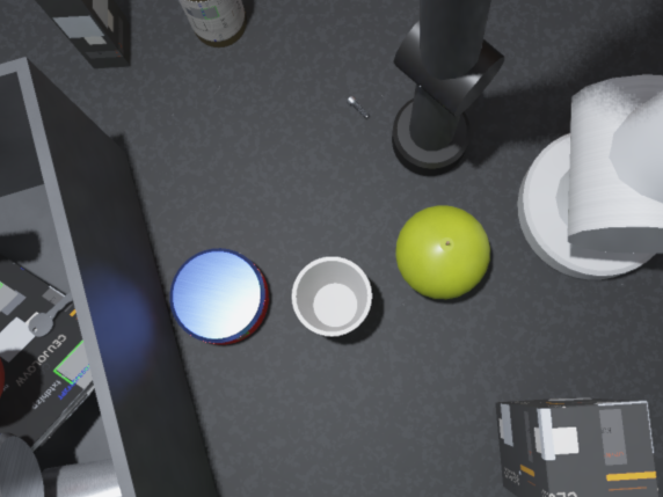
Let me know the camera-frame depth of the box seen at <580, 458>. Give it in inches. The box seen at <580, 458> sits about 19.9 in away.
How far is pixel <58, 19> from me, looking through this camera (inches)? 26.3 in.
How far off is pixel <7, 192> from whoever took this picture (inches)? Its depth is about 29.3 in.
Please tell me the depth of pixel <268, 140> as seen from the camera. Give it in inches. That's 29.5 in.
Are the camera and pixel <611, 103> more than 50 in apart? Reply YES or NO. NO
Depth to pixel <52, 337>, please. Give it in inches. Maybe 26.4 in.
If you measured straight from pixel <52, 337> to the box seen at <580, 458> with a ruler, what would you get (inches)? About 17.2 in apart.
